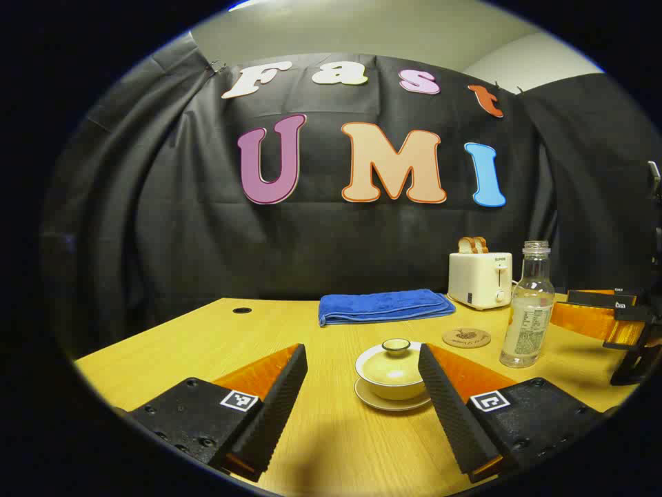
<question>Depth-wise, the pale yellow lidded teacup located at (x=394, y=371) or the round brown coaster located at (x=465, y=337): which comes first? Answer in a sentence.</question>
<answer>It's the pale yellow lidded teacup.</answer>
<question>How much more depth does the surface at (x=406, y=144) have than the surface at (x=244, y=397)? Answer in a sentence.</question>
<answer>The surface at (x=406, y=144) is 0.561 m farther back.</answer>
<question>Say whether the surface at (x=228, y=360) sits closer to the lens than the surface at (x=359, y=185) does. Yes or no?</question>
<answer>Yes</answer>
<question>Depth to the surface at (x=354, y=105), please. Answer in a sentence.</question>
<answer>It's 0.639 m away.</answer>
<question>How much farther from the viewer is the surface at (x=191, y=220) than the folded blue towel located at (x=383, y=306)? Tell me briefly.</question>
<answer>Approximately 0.101 m.</answer>
<question>How far away from the viewer does the surface at (x=484, y=148) sit? Tell me briefly.</question>
<answer>Somewhere near 0.604 m.</answer>
